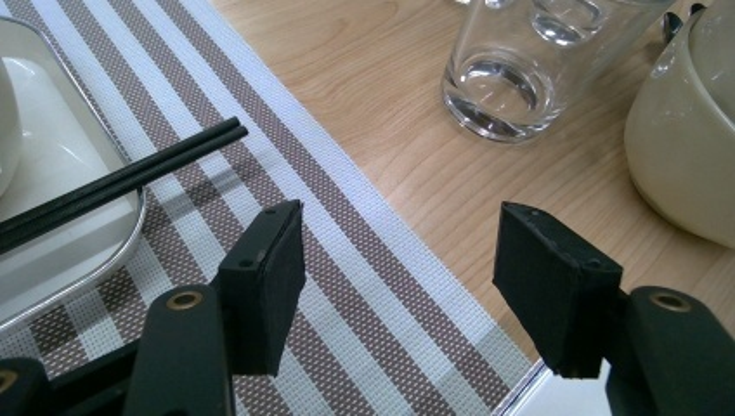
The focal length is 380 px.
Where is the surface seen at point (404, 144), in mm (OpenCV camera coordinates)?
(20, -32, 192)

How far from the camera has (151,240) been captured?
151 millimetres

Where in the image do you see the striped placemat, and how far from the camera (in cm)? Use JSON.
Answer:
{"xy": [347, 260], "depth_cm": 15.8}

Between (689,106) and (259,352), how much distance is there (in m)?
0.178

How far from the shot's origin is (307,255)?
6.19 inches

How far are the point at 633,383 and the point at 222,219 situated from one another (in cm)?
14.6

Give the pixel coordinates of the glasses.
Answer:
(507,85)

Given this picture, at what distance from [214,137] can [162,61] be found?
0.082 meters

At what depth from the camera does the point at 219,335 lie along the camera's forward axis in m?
0.059

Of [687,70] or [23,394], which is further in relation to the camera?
[687,70]

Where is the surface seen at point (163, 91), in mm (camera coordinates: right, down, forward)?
(-102, -59, 189)

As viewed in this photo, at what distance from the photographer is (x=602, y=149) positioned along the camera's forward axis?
0.210 m

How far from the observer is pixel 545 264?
0.079 metres

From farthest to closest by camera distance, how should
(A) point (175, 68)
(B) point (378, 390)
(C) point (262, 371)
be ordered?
(A) point (175, 68)
(B) point (378, 390)
(C) point (262, 371)

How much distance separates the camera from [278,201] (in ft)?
0.548

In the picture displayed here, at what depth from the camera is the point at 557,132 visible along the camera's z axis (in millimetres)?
211

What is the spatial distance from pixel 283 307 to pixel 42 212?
104mm

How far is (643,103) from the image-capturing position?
17.4 centimetres

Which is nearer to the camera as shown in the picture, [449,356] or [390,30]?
[449,356]
